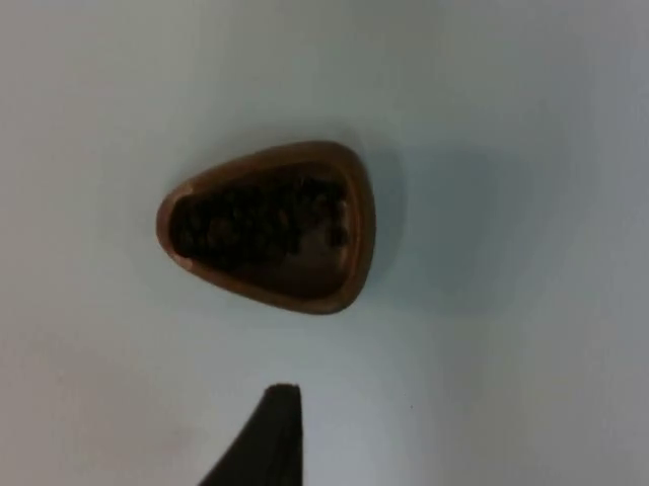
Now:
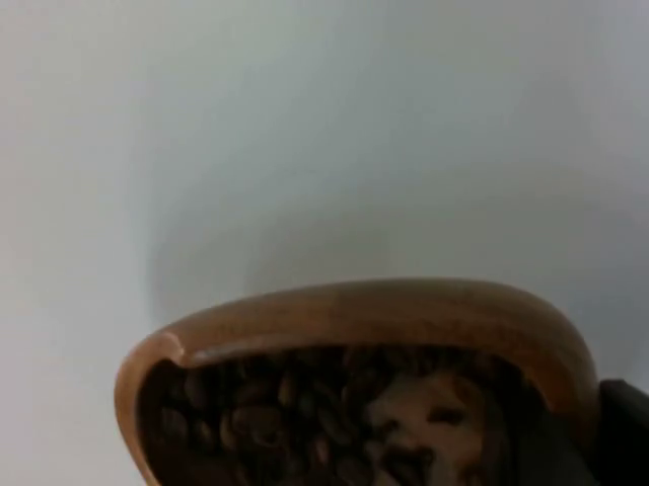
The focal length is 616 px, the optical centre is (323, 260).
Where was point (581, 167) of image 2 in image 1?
[417, 70]
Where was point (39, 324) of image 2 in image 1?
[90, 148]
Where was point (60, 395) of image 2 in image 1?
[100, 194]
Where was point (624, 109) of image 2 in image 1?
[441, 38]
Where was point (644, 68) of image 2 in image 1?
[453, 14]
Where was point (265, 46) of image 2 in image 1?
out of view
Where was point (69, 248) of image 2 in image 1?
[113, 101]
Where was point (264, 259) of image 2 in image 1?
[232, 115]
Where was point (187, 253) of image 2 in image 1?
[186, 108]
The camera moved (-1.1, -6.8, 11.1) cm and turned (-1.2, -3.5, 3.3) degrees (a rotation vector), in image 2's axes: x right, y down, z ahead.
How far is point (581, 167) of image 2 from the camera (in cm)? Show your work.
Match in image 1: (417, 70)
Lens distortion: small
With the camera's turn undone = (417, 70) rotated by (1.2, 3.5, -3.3) degrees = (445, 47)
Parallax in x = 445 − 581 = -136 px
Pixels from centre = 445 − 323 = 122 px
Depth = (focal length × move right − pixels from centre × move ahead) ÷ parallax = (616 × (-1.1) − 122 × 11.1) ÷ (-136) = (-677.6 − 1354.2) ÷ (-136) = -2031.8 ÷ (-136) = 14.9 cm
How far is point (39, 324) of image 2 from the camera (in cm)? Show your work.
Match in image 1: (90, 148)
Lens distortion: small
With the camera's turn undone = (90, 148) rotated by (1.2, 3.5, -3.3) degrees = (125, 149)
Parallax in y = 149 − 324 = -175 px
Pixels from centre = 149 − 260 = -111 px
Depth = (focal length × move down − pixels from centre × move ahead) ÷ parallax = (616 × (-6.8) − (-111) × 11.1) ÷ (-175) = (-4188.8 − (-1232.1)) ÷ (-175) = -2956.7 ÷ (-175) = 16.9 cm
